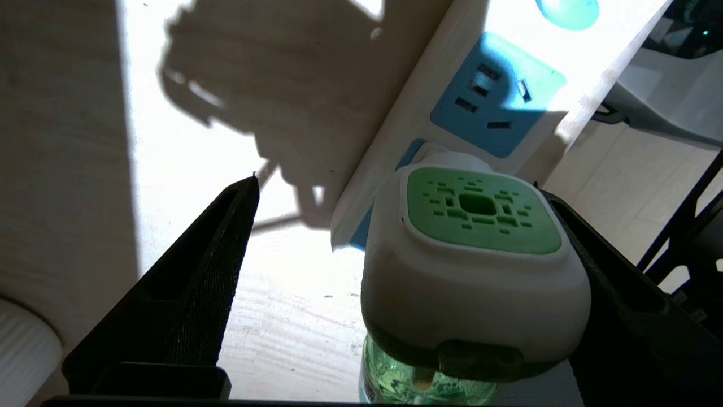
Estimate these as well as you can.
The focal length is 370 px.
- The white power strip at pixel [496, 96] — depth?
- ~14.5 cm
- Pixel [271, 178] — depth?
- ~18.4 cm
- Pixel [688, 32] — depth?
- ~61.1 cm
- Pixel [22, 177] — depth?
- ~19.6 cm
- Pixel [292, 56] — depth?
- ~15.1 cm
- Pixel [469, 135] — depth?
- ~15.2 cm
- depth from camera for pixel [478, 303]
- ~7.5 cm
